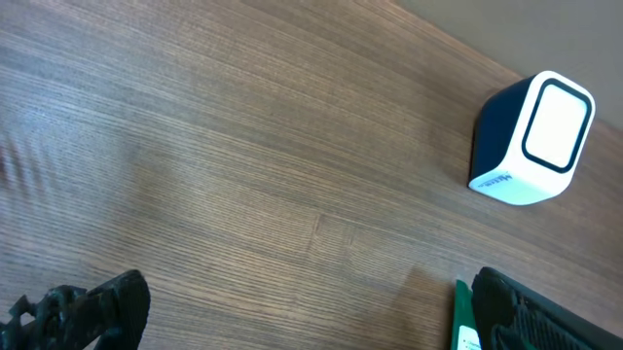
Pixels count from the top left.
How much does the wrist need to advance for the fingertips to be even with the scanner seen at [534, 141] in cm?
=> 22.4
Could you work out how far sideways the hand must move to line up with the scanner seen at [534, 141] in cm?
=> 22.1 to the right
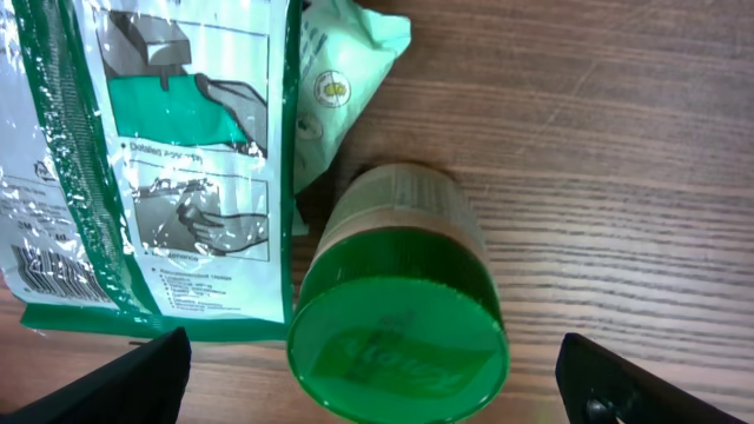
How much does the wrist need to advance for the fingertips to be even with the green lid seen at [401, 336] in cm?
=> 0.9
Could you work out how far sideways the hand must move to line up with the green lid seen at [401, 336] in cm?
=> 0.8 to the right
